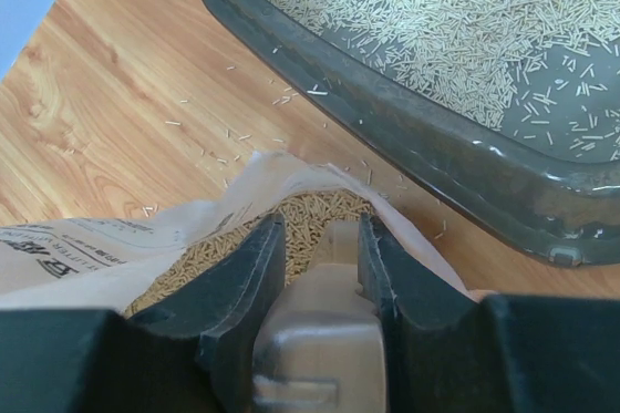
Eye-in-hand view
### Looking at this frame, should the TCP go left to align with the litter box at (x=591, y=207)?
No.

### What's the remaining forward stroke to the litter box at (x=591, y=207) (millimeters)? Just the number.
29

